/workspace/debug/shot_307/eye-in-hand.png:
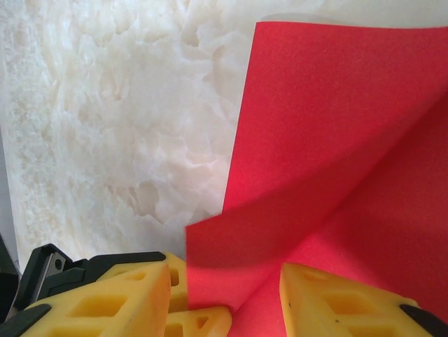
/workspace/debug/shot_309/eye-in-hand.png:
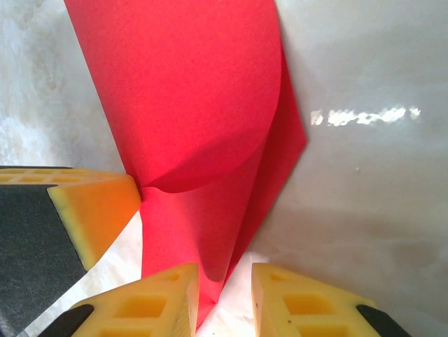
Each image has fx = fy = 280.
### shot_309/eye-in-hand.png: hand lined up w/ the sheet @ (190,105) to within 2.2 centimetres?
nope

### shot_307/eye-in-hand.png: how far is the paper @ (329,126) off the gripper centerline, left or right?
The lateral move that lines the hand up with the paper @ (329,126) is 3.7 centimetres right.

